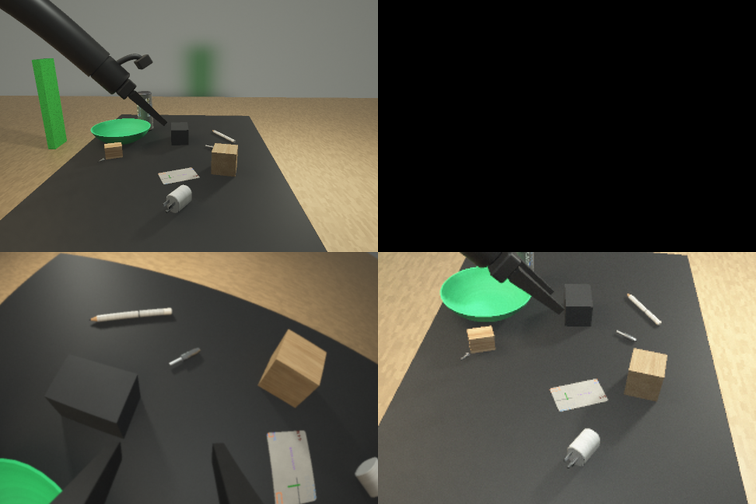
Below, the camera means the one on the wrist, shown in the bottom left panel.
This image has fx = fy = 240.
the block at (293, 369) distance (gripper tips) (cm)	16.5
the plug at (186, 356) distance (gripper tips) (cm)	16.2
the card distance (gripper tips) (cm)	16.7
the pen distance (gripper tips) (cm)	22.9
